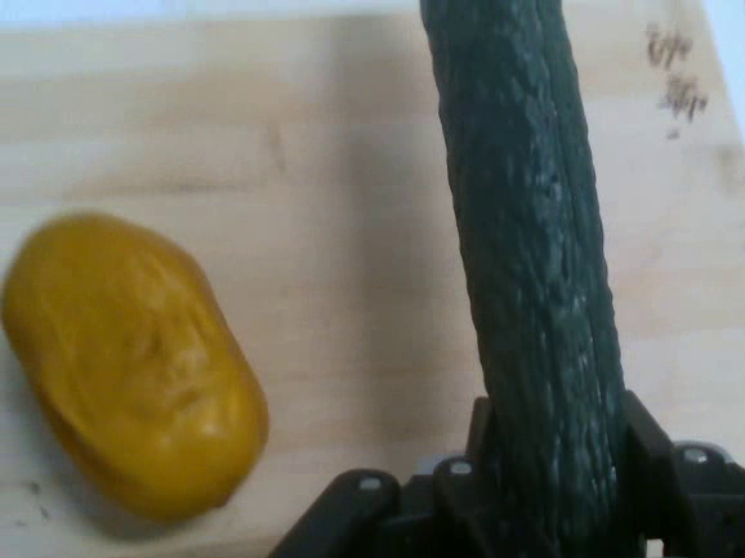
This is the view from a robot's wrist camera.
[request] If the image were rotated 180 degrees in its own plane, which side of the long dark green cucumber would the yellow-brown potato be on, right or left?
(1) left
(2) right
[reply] (2)
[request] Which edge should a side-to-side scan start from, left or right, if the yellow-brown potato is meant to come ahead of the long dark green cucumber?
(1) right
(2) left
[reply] (2)
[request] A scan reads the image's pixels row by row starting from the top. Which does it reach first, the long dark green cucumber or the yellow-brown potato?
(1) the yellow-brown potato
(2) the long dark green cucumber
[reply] (2)
